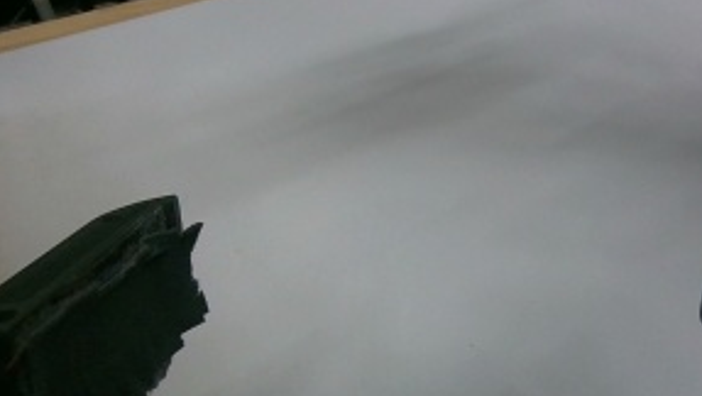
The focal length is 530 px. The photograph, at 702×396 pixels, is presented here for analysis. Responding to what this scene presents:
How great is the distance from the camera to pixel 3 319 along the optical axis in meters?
0.064

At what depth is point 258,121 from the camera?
0.323 m

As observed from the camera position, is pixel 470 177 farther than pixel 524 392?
Yes

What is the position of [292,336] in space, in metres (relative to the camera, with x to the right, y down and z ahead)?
(-0.022, 0.053, 0.206)

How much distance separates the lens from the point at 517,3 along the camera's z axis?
1.442ft

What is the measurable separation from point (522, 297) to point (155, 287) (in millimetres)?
164

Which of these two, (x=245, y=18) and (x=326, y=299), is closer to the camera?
(x=326, y=299)

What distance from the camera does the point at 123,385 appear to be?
0.076 m

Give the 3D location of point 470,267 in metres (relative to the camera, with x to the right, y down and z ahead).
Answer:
(0.052, 0.030, 0.225)

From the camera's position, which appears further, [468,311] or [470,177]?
[470,177]

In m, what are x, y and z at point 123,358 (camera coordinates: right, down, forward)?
(-0.031, 0.022, 0.076)

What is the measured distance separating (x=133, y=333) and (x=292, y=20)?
0.392 metres

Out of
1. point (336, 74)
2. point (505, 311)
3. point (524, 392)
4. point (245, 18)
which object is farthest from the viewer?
point (245, 18)

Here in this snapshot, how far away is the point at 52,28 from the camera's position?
0.445m

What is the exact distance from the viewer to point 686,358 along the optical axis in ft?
0.602

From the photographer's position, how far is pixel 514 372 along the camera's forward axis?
186 millimetres

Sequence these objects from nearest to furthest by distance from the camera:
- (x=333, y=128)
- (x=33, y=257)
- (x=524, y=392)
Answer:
(x=524, y=392) < (x=33, y=257) < (x=333, y=128)

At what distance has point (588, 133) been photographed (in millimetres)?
293

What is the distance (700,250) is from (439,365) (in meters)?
0.132

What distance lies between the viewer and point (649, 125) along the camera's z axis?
29.5 cm

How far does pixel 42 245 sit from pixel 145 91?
14.0 centimetres

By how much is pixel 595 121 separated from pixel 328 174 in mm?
161

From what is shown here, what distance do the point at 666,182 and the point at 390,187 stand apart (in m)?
0.141
